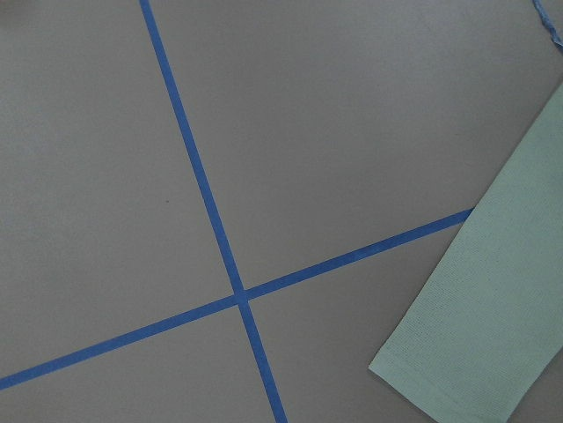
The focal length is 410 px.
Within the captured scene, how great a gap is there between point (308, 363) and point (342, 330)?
0.141ft

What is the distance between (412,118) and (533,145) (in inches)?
4.80

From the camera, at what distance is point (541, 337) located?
0.371 metres

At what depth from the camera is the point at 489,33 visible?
0.432 meters

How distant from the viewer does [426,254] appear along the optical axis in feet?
1.277

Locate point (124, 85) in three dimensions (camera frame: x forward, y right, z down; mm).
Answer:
(431, -166, -135)

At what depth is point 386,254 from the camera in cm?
39.0

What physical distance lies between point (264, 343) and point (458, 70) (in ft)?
1.107

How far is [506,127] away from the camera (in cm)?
41.1

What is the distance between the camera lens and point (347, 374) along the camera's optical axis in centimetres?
37.0

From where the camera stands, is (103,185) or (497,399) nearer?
(497,399)

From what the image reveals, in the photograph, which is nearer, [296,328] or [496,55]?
[296,328]

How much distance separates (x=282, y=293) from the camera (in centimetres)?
38.6

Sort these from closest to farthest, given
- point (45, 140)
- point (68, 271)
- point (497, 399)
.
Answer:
point (497, 399) < point (68, 271) < point (45, 140)

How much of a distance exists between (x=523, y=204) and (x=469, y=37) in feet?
0.607

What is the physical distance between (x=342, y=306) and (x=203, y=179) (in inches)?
7.20

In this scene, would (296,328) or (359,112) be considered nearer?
(296,328)

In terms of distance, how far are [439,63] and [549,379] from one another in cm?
32.1

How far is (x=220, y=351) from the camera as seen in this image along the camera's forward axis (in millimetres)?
377

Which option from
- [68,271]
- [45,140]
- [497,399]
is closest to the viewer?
[497,399]

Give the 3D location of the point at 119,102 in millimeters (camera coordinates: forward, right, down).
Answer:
(428, -170, -116)

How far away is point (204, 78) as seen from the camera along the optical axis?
43.0cm

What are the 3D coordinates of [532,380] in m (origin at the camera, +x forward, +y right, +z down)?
(0.364, 0.224, 0.149)
